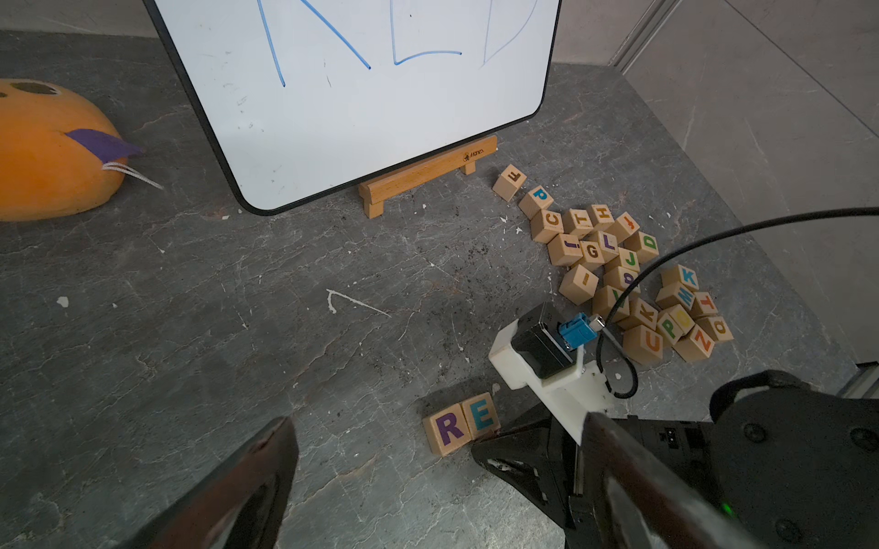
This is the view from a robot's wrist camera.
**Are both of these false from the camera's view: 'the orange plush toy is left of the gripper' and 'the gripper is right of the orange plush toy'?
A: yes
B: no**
B

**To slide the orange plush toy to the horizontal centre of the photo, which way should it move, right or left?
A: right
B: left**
A

